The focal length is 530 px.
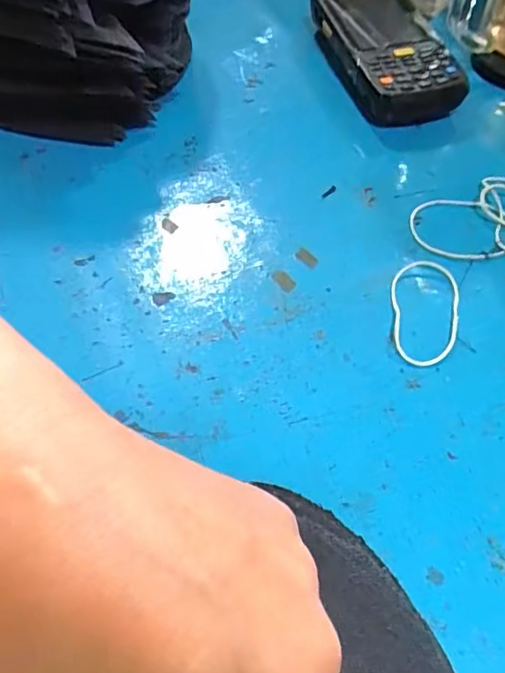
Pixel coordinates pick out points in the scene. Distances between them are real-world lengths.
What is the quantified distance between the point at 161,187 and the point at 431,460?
0.222 meters

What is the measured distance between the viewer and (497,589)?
20.3 centimetres

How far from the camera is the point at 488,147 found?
380mm

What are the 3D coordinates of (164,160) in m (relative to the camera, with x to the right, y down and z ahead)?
(-0.057, -0.115, 0.352)

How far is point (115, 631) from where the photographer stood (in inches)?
3.35

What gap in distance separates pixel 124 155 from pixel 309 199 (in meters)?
0.126

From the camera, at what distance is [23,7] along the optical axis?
28.5 centimetres

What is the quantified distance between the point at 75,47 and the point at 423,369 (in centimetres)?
25.2

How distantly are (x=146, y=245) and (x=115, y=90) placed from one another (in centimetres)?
10.3

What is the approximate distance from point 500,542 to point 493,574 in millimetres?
13

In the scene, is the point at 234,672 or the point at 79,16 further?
the point at 79,16

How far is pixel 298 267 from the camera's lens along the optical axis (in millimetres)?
298

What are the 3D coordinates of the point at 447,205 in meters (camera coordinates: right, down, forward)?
(0.118, -0.080, 0.325)

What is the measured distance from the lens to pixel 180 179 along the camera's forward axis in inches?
13.34

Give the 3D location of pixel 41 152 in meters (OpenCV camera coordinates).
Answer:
(-0.138, -0.120, 0.352)

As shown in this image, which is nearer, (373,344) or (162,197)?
(373,344)

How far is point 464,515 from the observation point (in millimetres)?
220

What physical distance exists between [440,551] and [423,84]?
293 millimetres

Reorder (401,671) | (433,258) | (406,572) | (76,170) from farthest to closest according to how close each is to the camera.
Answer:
(76,170), (433,258), (406,572), (401,671)

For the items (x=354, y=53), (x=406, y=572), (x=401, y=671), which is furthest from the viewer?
(x=354, y=53)

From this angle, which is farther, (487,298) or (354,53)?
(354,53)

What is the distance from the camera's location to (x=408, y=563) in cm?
21.0

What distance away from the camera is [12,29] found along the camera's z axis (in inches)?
11.28
